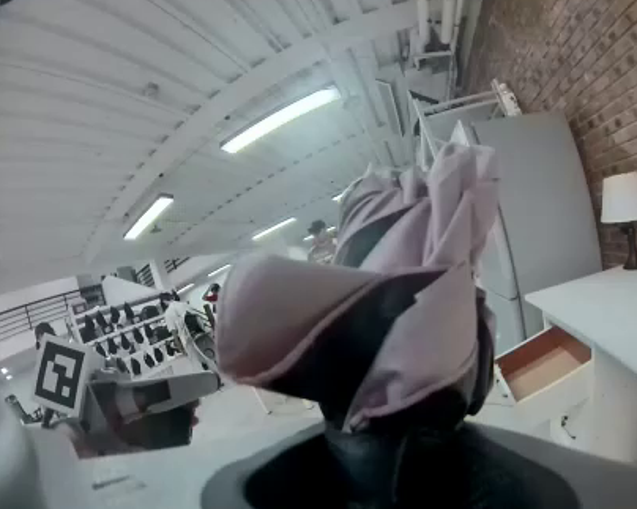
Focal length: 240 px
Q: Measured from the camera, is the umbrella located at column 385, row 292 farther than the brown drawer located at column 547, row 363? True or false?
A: false
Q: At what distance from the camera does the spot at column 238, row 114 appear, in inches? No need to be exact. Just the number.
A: 96
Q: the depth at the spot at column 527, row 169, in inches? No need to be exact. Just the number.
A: 30
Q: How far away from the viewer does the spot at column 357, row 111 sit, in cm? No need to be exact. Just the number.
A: 287
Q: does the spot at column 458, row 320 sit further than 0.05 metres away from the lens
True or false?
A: true
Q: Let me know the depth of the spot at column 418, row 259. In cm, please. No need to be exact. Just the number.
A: 8
